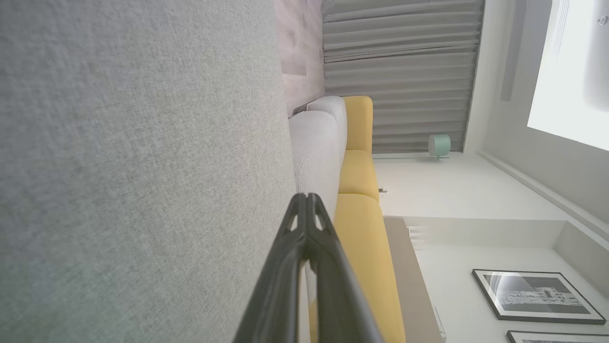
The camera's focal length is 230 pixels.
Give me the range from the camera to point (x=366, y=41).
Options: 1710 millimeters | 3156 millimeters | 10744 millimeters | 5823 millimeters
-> 3156 millimeters
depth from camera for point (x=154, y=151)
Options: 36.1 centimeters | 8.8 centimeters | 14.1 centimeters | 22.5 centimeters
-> 14.1 centimeters
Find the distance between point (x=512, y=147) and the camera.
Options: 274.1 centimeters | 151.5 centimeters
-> 274.1 centimeters
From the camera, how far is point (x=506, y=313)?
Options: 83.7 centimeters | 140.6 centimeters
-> 140.6 centimeters
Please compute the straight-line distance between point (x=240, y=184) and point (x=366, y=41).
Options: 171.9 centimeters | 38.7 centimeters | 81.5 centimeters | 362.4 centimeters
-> 362.4 centimeters
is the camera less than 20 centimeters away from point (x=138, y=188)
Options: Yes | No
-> Yes
